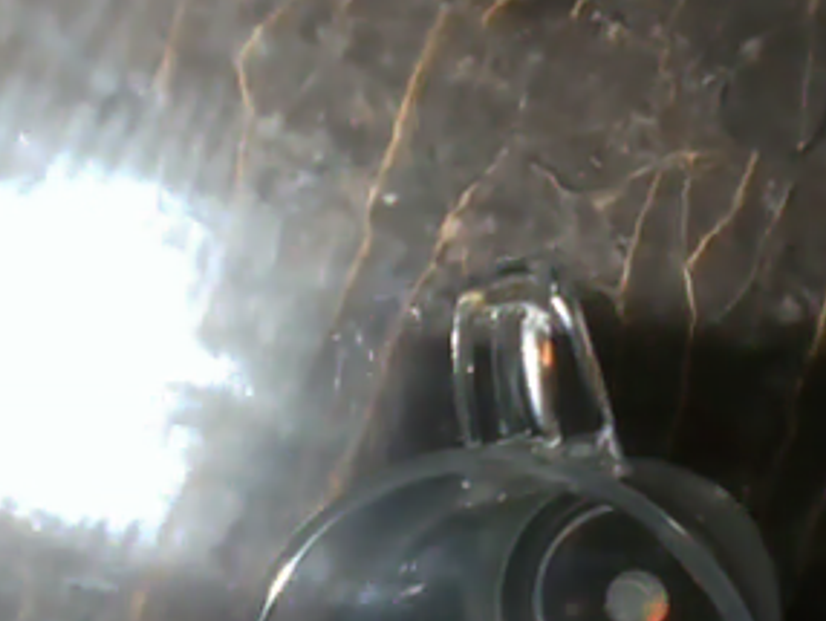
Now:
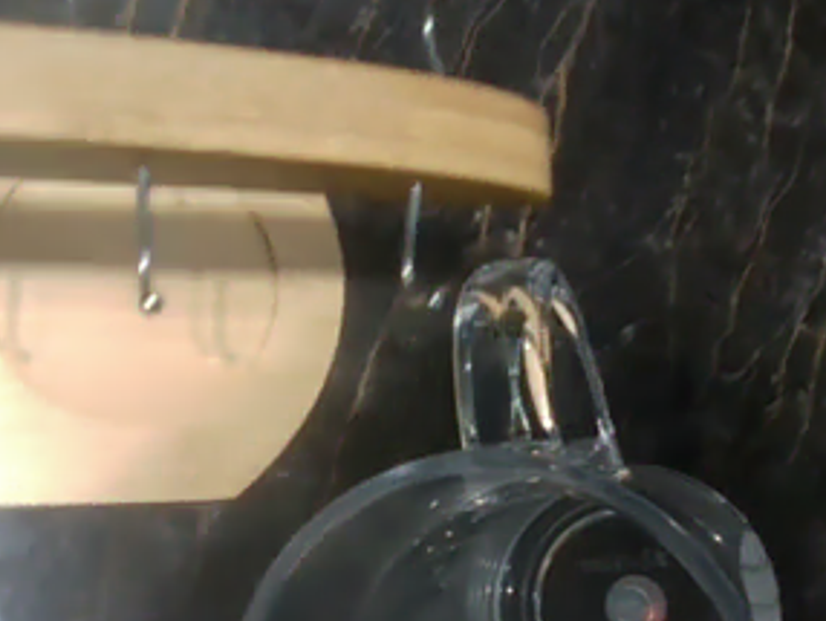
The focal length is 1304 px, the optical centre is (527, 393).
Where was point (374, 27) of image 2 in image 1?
out of view
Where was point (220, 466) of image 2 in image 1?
out of view
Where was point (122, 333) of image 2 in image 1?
out of view
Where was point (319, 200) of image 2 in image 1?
out of view
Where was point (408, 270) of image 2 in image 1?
out of view
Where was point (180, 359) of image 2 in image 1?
out of view
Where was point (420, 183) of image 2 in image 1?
out of view
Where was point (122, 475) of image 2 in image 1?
out of view
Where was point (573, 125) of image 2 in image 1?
out of view
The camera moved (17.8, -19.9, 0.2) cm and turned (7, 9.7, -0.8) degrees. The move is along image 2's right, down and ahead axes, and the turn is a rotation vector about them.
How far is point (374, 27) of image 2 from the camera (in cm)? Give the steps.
In image 1: out of view, so can't triangulate
Estimated depth ≈ 50.2 cm
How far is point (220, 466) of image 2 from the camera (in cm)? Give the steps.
In image 1: out of view, so can't triangulate
Estimated depth ≈ 45.9 cm
